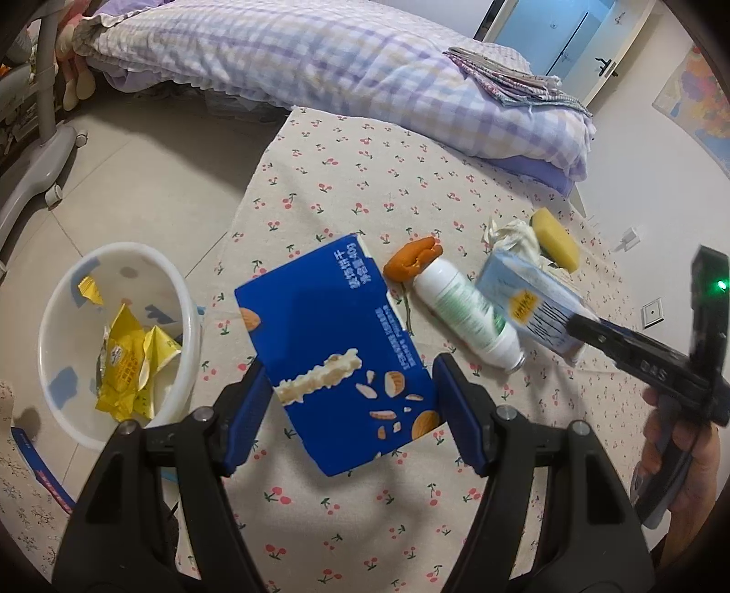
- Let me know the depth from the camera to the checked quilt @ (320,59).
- 36 centimeters
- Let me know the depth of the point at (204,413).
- 7 centimeters
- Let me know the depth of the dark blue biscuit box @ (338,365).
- 10 centimeters
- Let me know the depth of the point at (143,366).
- 24 centimeters
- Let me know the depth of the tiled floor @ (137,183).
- 56 centimeters
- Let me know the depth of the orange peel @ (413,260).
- 23 centimeters
